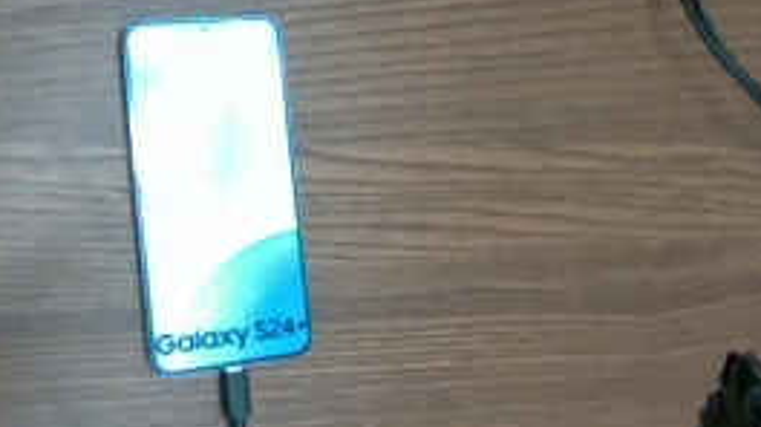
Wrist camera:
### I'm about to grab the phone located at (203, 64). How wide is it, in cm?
7.3 cm

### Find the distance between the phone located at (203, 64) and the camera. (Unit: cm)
43.3 cm

